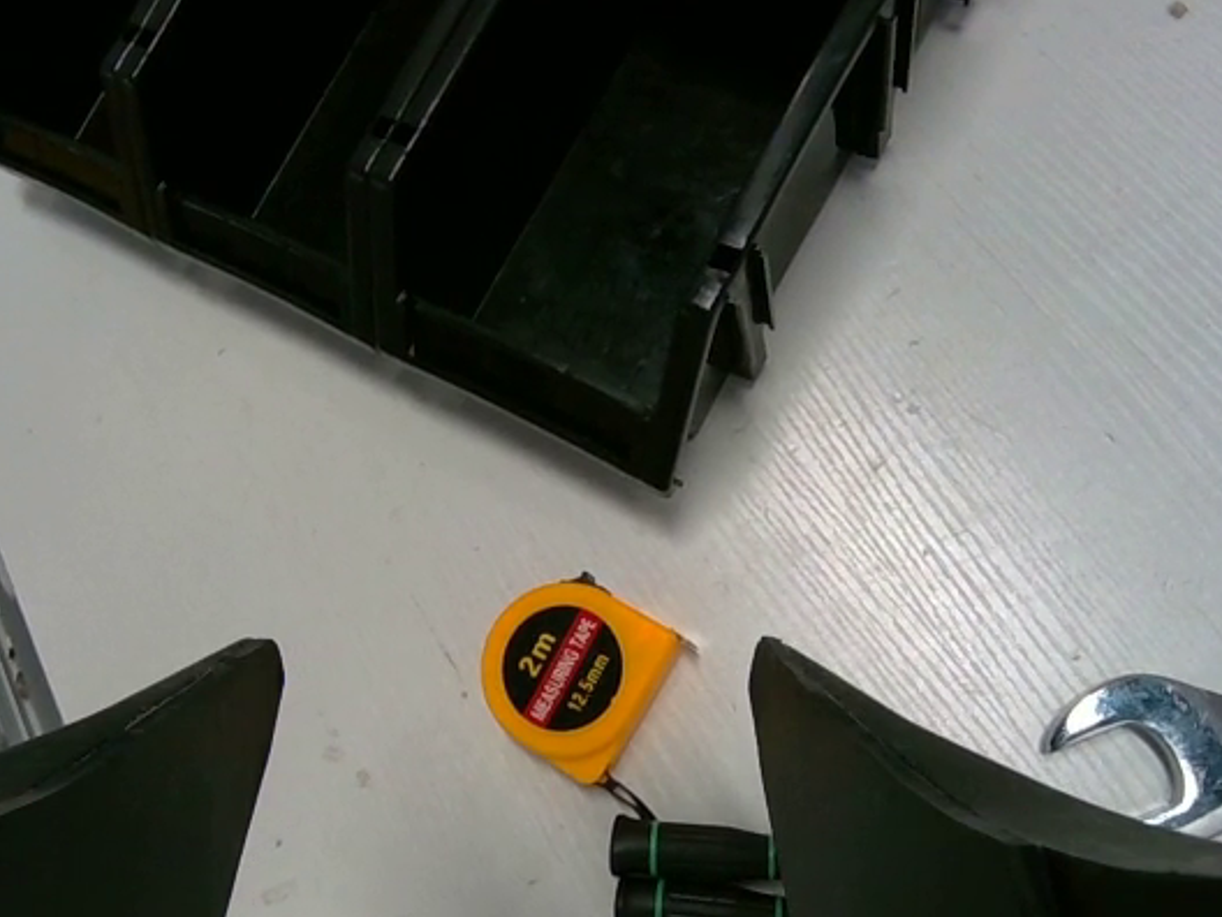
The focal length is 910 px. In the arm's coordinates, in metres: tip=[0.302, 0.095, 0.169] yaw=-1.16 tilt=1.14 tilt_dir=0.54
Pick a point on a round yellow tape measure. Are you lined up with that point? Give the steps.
Round yellow tape measure: pixel (579, 665)
Spot straight below the gripper: (661, 726)
Offset right in the picture ≈ -0.022 m
Offset up in the picture ≈ 0.019 m
Picture right, in the arm's axes = (cos(yaw), sin(yaw)) = (cos(-1.16), sin(-1.16)) = (0.399, -0.917)
Picture up, in the arm's axes = (-sin(yaw), cos(yaw)) = (0.917, 0.399)
Move = offset right × picture right + offset up × picture up = -0.022 × (0.399, -0.917) + 0.019 × (0.917, 0.399) = (0.009, 0.028) m
Target = tip + move = (0.302, 0.095) + (0.009, 0.028) = (0.311, 0.123) m
Length of the move = √(0.009² + 0.028²) = 0.029 m
Lined up (within 0.02 m)? 0.029 ≥ 0.02, so no
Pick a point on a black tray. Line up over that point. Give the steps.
Black tray: pixel (554, 197)
Spot straight below the gripper: (661, 726)
Offset right in the picture ≈ -0.036 m
Offset up in the picture ≈ 0.200 m
Picture right, in the arm's axes = (cos(yaw), sin(yaw)) = (cos(-1.16), sin(-1.16)) = (0.399, -0.917)
Picture up, in the arm's axes = (-sin(yaw), cos(yaw)) = (0.917, 0.399)
Move = offset right × picture right + offset up × picture up = -0.036 × (0.399, -0.917) + 0.200 × (0.917, 0.399) = (0.169, 0.113) m
Target = tip + move = (0.302, 0.095) + (0.169, 0.113) = (0.471, 0.208) m
Length of the move = √(0.169² + 0.113²) = 0.203 m
Lined up to begin with (within 0.02 m)? 0.203 ≥ 0.02, so no
